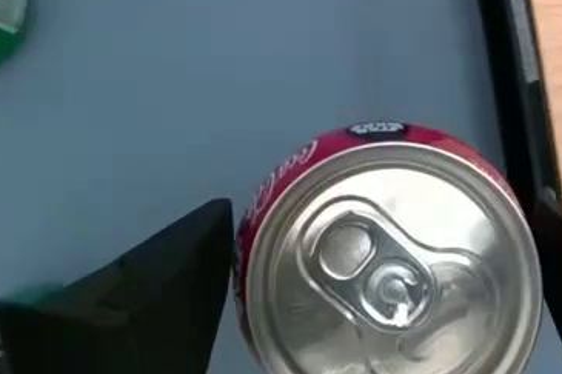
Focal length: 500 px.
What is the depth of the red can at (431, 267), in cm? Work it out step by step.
True span ~ 5.1 cm
Edges: (234, 267), (538, 267)
Span in pixels = 538 - 234 = 304 px
Distance = focal length * true span / span in pixels = 500 * 5.1 / 304 = 8.4 cm
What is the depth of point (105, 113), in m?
0.19
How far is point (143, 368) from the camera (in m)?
0.07
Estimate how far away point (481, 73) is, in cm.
19.7
